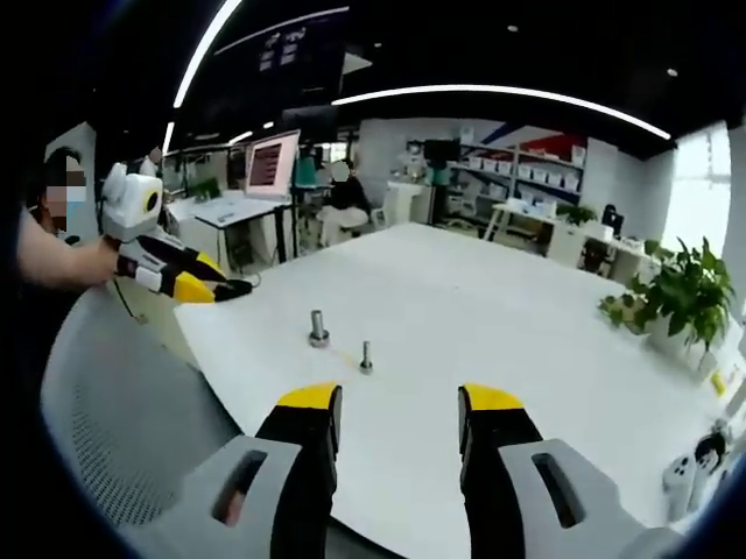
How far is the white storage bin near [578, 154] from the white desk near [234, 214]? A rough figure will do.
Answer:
It's about 528 cm.
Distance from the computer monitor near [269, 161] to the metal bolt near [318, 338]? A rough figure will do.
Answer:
Around 71 cm, point to point.
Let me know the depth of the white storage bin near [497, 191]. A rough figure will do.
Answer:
Depth: 451 cm.
